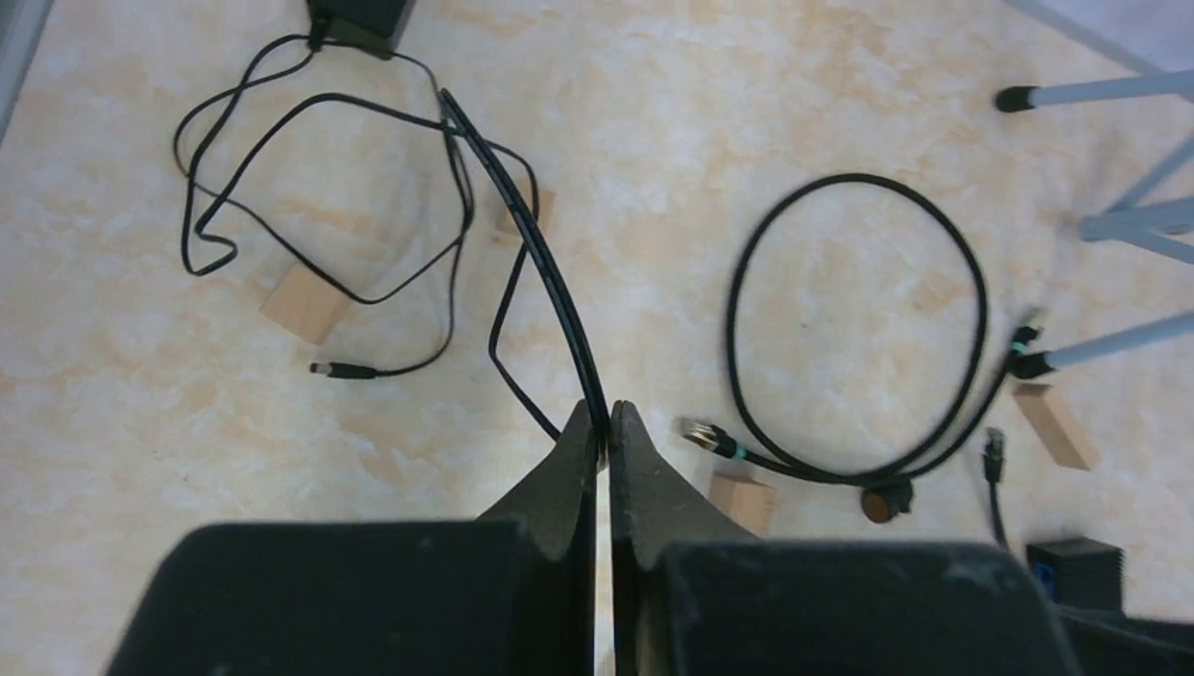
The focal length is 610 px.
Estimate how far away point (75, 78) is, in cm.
30.3
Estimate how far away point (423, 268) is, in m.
0.348
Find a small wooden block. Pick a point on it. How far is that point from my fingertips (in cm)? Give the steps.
Where the fingertips would meet: pixel (607, 417), depth ≈ 14.9 cm
Small wooden block: pixel (304, 306), depth ≈ 30.2 cm
Forward = object depth - fingertip depth = 30.2 - 14.9 = 15.3 cm
Right of the fingertips ≈ -15.1 cm
Down from the fingertips ≈ -3.5 cm
Straight-line distance = √(forward² + right² + down²) = √(15.3² + (-15.1)² + (-3.5)²) = 21.8 cm
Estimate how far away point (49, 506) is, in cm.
29.2
